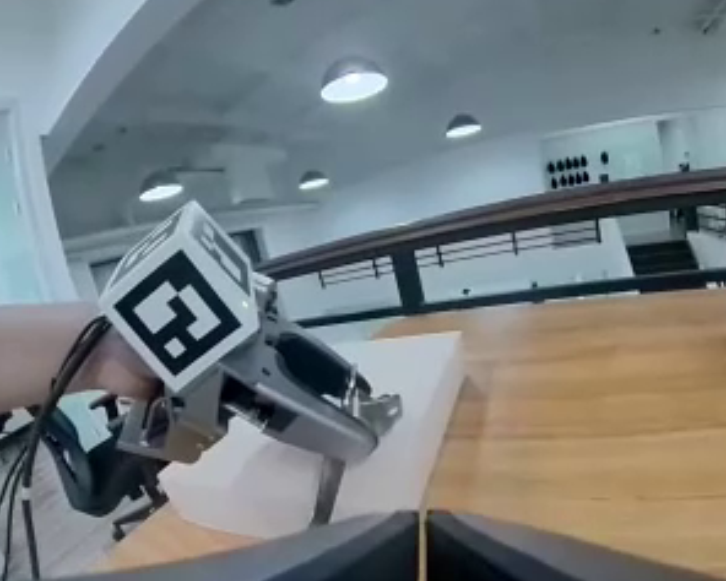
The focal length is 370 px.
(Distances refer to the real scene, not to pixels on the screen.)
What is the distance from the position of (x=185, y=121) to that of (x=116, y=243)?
6.169 ft

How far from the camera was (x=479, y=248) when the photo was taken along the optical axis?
21.379 feet

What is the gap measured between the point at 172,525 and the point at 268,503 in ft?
0.531

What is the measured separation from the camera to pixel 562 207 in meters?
0.741

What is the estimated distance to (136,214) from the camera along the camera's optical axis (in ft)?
15.531

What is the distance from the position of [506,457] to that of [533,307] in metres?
0.466

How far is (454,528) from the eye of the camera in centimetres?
8.6

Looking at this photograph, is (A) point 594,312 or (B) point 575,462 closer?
(B) point 575,462

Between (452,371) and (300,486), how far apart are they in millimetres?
232

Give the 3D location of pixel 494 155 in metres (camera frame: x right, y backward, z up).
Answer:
(2.246, -6.085, 2.420)

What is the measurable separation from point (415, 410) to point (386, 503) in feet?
0.319

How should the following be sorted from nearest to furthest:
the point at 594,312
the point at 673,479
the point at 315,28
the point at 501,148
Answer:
1. the point at 673,479
2. the point at 594,312
3. the point at 315,28
4. the point at 501,148

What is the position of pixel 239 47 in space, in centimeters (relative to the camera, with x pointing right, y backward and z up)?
(-130.9, -344.2, 246.3)

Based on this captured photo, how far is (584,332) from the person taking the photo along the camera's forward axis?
1.669 ft

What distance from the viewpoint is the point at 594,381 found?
0.367 metres

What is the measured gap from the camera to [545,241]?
6099 mm

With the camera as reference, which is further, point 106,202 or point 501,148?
point 501,148

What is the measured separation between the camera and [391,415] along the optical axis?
289 mm

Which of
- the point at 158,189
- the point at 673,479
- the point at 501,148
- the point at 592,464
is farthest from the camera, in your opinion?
the point at 501,148

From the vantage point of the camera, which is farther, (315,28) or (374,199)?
(374,199)

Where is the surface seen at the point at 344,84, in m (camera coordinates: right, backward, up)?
(-0.171, -2.662, 1.559)

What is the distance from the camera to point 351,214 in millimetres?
6697

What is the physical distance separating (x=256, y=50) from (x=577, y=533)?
4.517m
